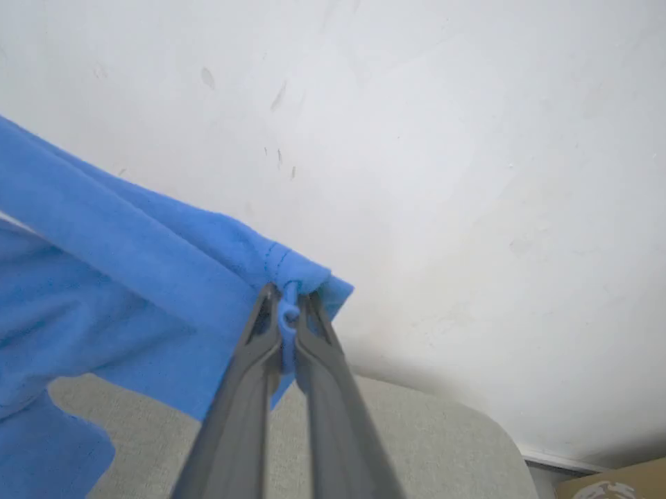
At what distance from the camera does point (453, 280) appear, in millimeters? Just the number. 435
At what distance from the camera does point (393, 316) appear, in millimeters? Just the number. 493
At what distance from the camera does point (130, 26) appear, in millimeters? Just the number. 250
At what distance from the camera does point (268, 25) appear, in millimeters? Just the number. 251
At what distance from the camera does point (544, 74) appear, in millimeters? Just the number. 272
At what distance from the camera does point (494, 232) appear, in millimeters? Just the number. 378
